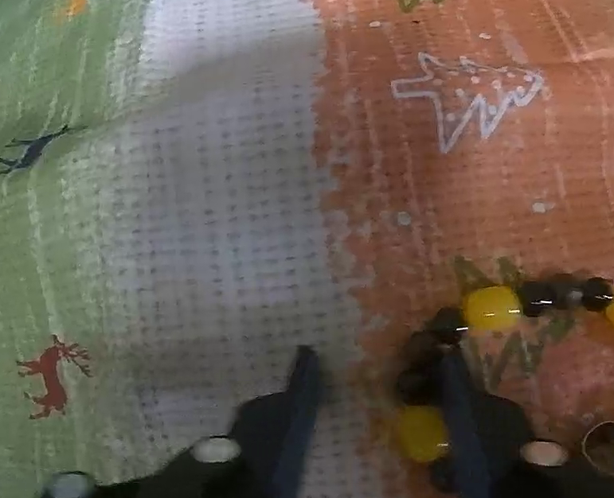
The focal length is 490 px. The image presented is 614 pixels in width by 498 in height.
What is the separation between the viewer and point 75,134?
0.151 m

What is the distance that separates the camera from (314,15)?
0.157m

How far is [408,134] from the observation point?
128mm

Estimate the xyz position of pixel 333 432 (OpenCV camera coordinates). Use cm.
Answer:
(0.6, 4.6, 11.6)

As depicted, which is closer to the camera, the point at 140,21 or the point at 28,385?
the point at 28,385

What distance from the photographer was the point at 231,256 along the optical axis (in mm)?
131

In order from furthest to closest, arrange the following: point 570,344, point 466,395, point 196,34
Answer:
1. point 196,34
2. point 570,344
3. point 466,395

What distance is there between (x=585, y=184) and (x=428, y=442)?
0.277ft

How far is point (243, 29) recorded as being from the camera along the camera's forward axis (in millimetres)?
159

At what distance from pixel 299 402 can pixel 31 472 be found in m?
0.105

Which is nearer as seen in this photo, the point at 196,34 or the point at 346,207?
the point at 346,207

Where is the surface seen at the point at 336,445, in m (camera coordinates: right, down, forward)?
(0.006, 0.049, 0.115)

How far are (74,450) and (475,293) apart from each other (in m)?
0.126

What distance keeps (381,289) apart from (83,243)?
0.089 m

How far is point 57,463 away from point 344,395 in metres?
0.095

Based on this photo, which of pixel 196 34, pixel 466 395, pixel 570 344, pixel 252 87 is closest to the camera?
pixel 466 395

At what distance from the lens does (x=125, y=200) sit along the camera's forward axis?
13.5 centimetres

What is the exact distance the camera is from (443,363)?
0.350 feet

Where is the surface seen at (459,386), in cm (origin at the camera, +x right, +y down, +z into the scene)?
(3.1, 2.9, 9.5)

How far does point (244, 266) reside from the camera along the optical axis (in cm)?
13.0

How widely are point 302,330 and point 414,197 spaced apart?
0.046 m

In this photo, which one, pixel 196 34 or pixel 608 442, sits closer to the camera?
pixel 608 442

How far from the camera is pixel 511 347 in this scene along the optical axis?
117mm
